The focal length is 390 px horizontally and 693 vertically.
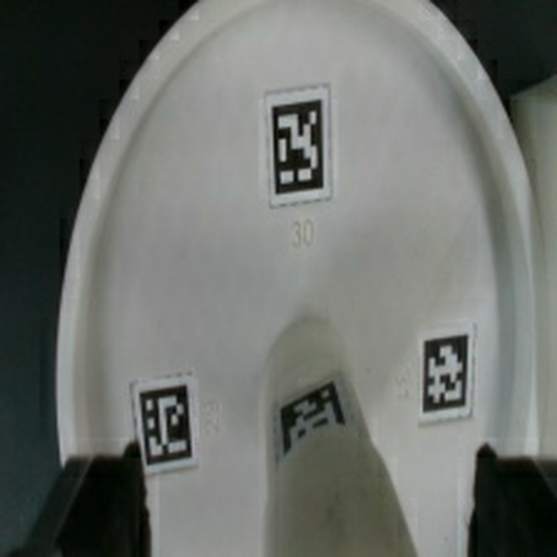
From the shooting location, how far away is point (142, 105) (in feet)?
0.459

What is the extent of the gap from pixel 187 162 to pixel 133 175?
0.069 ft

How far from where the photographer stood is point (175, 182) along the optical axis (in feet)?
0.514

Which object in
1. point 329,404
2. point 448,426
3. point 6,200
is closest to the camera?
point 329,404

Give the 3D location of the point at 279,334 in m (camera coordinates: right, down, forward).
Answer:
(-0.001, 0.015, 0.170)

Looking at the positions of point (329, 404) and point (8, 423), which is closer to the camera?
point (329, 404)

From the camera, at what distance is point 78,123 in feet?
0.504

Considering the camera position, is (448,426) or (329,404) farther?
(448,426)

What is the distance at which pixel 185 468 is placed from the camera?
0.176 meters

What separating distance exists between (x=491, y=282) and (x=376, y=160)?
0.061 metres

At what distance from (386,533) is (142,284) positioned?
0.364 feet

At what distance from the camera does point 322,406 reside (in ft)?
0.439

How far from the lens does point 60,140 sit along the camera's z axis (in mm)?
154

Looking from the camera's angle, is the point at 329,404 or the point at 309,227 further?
the point at 309,227

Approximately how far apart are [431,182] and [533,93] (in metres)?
0.046

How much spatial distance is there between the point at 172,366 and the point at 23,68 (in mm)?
86

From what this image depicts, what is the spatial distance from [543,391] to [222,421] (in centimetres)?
14.0

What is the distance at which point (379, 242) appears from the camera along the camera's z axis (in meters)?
0.167

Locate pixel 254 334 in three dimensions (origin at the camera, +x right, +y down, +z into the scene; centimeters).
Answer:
(-1.2, 1.5, 16.9)

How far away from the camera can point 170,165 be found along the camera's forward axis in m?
0.155

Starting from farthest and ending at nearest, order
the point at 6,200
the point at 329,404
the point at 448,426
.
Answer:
1. the point at 448,426
2. the point at 6,200
3. the point at 329,404

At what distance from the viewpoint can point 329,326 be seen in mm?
171

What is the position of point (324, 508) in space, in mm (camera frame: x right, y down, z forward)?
(11, 33, 99)
